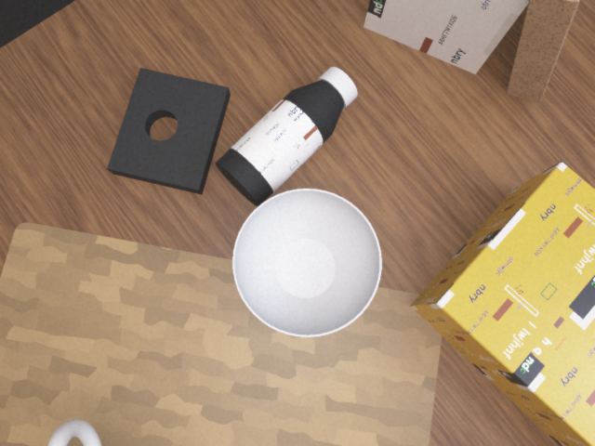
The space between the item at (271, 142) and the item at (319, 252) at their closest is 1.3 cm.
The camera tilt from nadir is 11 deg.
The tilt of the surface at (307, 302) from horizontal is 44 deg.
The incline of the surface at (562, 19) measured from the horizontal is 90 deg.
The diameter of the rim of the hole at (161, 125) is 2.5 cm.
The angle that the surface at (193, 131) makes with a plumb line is 90 deg.
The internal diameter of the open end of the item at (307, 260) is 9.4 cm.
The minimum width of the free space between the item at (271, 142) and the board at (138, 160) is 1.0 cm.
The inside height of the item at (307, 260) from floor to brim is 4.5 cm.
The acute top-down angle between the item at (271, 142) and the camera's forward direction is 42 deg.
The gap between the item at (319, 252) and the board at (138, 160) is 5.8 cm.
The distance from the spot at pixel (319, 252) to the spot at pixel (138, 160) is 15.3 cm.
